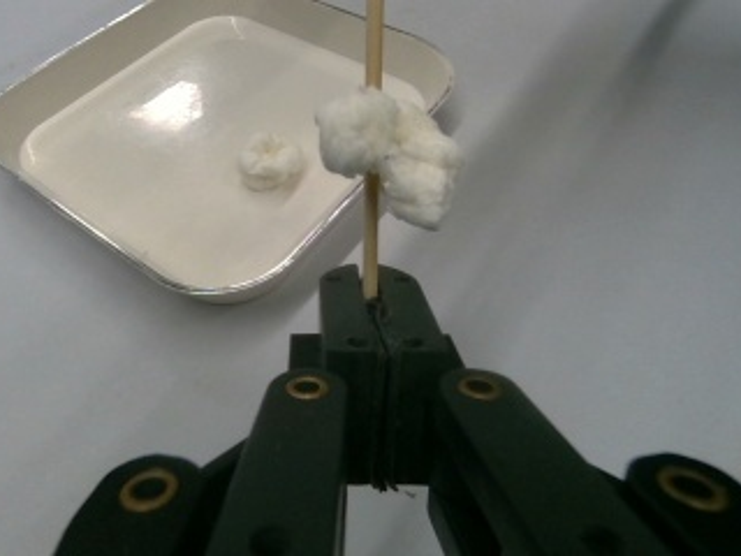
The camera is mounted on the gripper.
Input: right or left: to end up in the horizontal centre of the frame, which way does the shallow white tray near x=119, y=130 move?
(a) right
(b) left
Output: a
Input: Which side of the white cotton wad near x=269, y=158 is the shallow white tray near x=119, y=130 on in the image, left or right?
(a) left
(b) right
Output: a
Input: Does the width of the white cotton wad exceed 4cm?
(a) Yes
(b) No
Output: b
